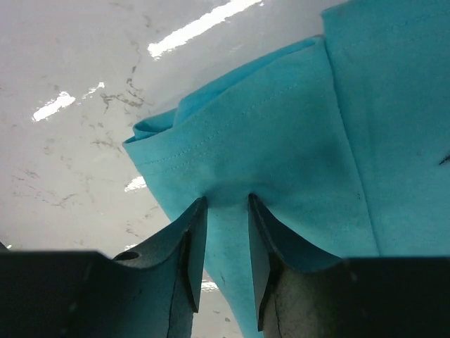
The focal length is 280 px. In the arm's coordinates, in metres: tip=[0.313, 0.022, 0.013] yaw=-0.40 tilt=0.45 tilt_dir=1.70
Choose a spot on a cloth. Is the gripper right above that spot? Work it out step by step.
Cloth: at (328, 127)
Where the gripper would land: (226, 202)
Error right in the picture ≈ 0.046 m
Error up in the picture ≈ 0.048 m
Picture right, in the arm's axes = (cos(yaw), sin(yaw)) = (cos(-0.40), sin(-0.40)) = (0.921, -0.389)
Picture up, in the arm's axes = (-sin(yaw), cos(yaw)) = (0.389, 0.921)
Move = error right · picture right + error up · picture up = 0.046 · (0.921, -0.389) + 0.048 · (0.389, 0.921) = (0.061, 0.026) m
New position = tip + move = (0.313, 0.022) + (0.061, 0.026) = (0.374, 0.048) m
Length of the move = √(0.061² + 0.026²) = 0.066 m
Lined up (within 0.02 m)? 0.066 ≥ 0.02, so no
